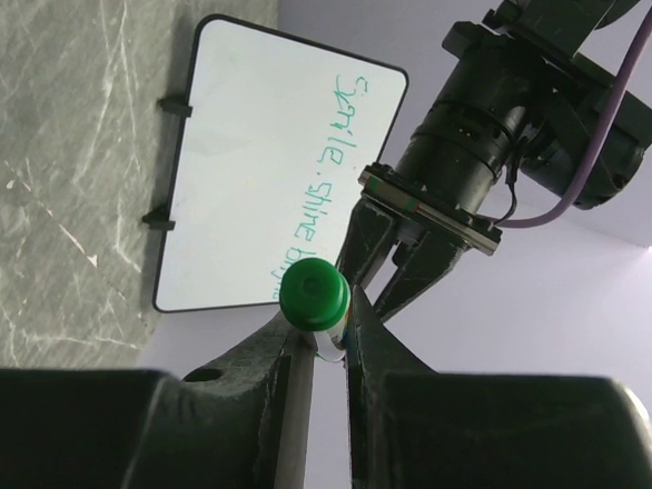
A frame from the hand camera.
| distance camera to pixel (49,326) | 0.45m |
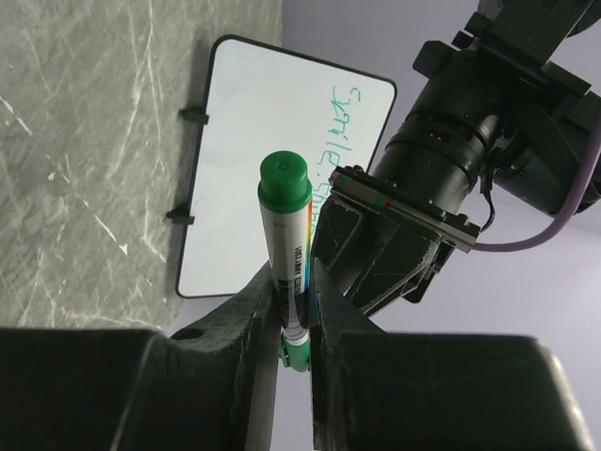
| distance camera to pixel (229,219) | 0.58m |
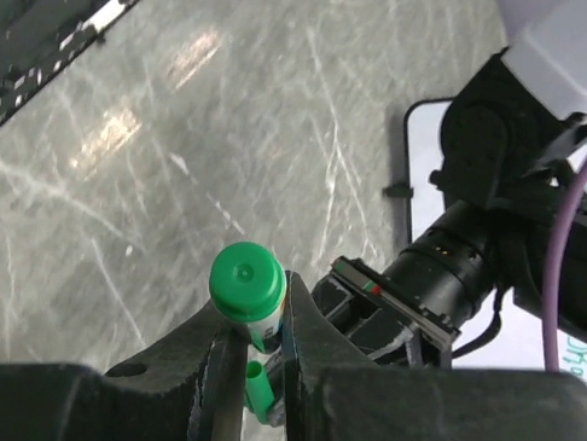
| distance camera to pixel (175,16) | 0.39m |
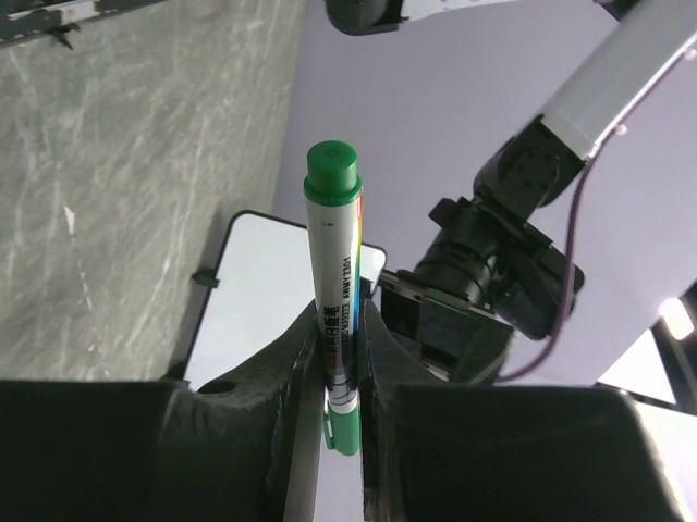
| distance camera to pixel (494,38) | 0.65m |
